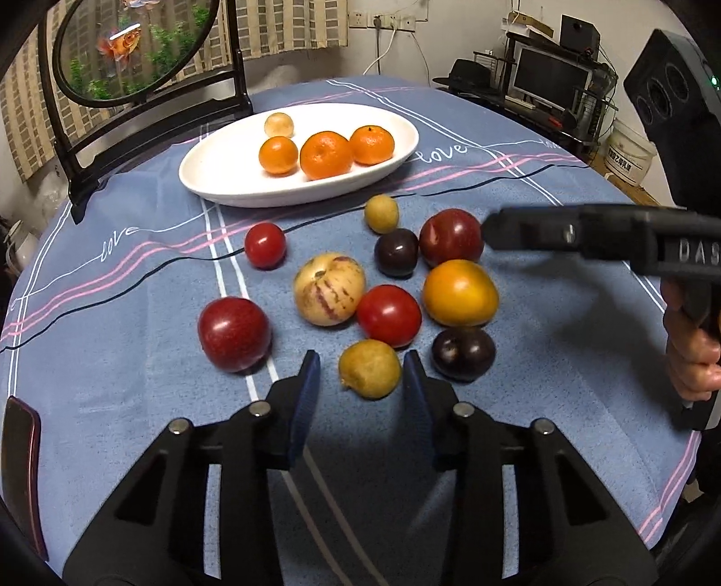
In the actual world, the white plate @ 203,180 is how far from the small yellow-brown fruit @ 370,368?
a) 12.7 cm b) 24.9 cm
b
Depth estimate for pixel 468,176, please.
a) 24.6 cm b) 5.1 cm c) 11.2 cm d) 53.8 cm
a
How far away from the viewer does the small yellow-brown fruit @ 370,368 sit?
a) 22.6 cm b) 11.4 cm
b
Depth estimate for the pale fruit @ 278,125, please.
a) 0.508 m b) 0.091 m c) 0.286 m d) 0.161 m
c
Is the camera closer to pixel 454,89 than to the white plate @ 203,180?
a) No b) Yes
a
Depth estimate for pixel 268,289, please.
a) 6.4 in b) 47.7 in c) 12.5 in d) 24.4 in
a
